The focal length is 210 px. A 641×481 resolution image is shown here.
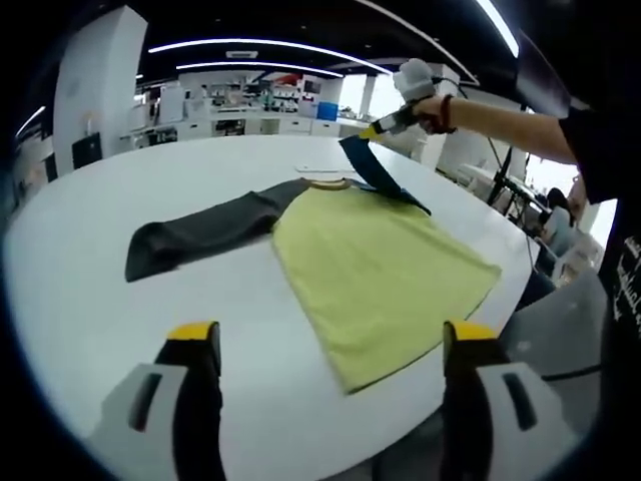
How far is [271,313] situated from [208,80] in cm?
724.6

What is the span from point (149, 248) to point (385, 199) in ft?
1.59

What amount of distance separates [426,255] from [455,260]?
0.220 ft

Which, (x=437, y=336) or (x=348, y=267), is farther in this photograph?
(x=348, y=267)

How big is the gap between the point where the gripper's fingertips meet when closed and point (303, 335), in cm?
8.4

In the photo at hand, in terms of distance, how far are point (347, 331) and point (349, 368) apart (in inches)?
1.64

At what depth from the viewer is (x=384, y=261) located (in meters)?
0.30

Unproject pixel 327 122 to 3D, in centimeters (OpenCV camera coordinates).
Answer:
(-3.9, -144.6, 243.2)

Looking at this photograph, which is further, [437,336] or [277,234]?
[277,234]

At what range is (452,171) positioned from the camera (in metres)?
4.61

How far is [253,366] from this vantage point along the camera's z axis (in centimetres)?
15.2

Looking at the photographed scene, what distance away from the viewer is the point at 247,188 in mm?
433

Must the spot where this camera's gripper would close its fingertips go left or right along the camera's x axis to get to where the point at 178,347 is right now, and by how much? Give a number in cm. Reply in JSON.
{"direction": "left", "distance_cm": 6.6}

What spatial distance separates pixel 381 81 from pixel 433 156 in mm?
3167

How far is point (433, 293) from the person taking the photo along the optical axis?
26.3 centimetres

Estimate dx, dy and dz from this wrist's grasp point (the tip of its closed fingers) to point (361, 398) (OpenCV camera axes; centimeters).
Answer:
(3.0, 9.1, 1.8)

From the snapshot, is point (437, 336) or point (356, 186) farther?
point (356, 186)

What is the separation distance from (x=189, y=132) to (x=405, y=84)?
2320 mm

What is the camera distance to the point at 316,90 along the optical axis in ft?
15.44

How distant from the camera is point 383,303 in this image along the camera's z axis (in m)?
0.24

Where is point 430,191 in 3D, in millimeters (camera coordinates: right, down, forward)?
(336, -147, 643)

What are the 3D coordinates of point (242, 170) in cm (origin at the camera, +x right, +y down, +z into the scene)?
(-23.6, -17.6, 52.0)

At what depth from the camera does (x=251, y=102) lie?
16.009 ft

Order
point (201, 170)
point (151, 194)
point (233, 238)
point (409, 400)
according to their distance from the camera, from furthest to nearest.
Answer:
1. point (201, 170)
2. point (151, 194)
3. point (233, 238)
4. point (409, 400)

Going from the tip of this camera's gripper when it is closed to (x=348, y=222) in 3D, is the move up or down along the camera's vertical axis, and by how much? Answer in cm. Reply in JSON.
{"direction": "up", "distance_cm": 7.3}

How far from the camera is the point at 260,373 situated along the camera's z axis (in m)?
0.15

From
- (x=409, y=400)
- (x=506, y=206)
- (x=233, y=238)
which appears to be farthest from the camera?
(x=506, y=206)
